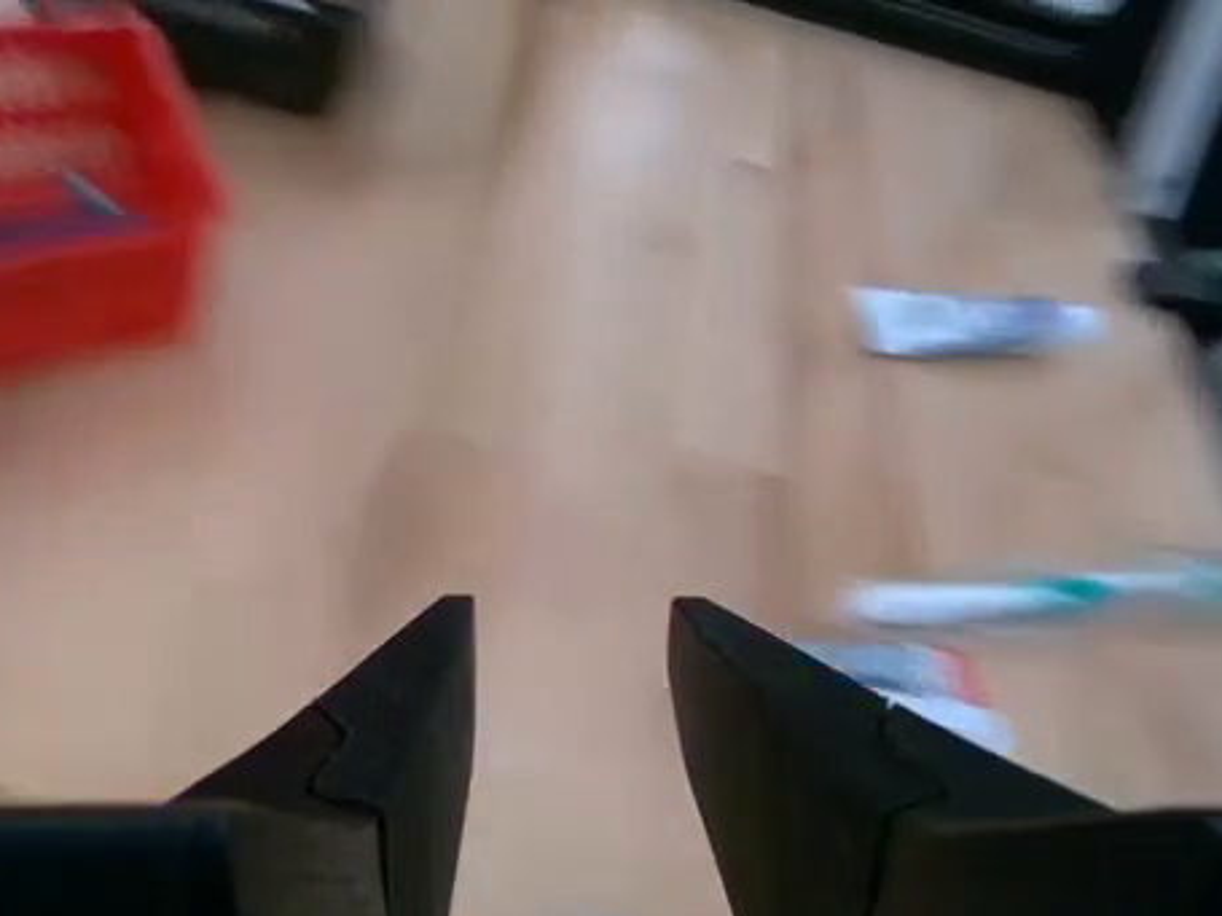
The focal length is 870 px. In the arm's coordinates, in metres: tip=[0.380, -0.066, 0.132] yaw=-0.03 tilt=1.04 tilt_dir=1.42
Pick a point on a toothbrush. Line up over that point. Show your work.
Toothbrush: pixel (1209, 581)
Spot straight below the gripper: (427, 904)
Gap right in the picture ≈ 0.274 m
Gap up in the picture ≈ 0.116 m
Picture right, in the arm's axes = (cos(yaw), sin(yaw)) = (cos(-0.03), sin(-0.03)) = (1.000, -0.030)
Picture up, in the arm's axes = (-sin(yaw), cos(yaw)) = (0.030, 1.000)
Move = gap right × picture right + gap up × picture up = 0.274 × (1.000, -0.030) + 0.116 × (0.030, 1.000) = (0.277, 0.108) m
Target = tip + move = (0.380, -0.066) + (0.277, 0.108) = (0.657, 0.042) m
Distance to move = √(0.277² + 0.108²) = 0.297 m
Already lined up (within 0.02 m)? 0.297 ≥ 0.02, so no
